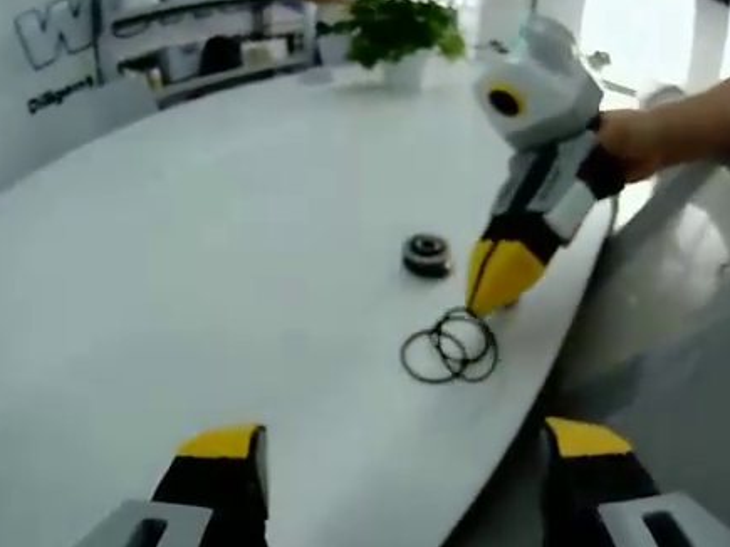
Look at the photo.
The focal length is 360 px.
[request] Could you tell me how far apart the spot at column 185, row 435 and the spot at column 326, row 322 really are (cm)?
[reply] ~12.9 centimetres.
[request] what depth is the spot at column 190, row 103 at
Report lengths in cm.
[reply] ~97.2 centimetres.
[request] Give me the range from the camera to the spot at column 492, row 195. Report lengths in cm.
[reply] ~40.5 centimetres.
[request] farther from camera: the spot at column 185, row 435 or the spot at column 648, row 47?
[reply] The spot at column 648, row 47.
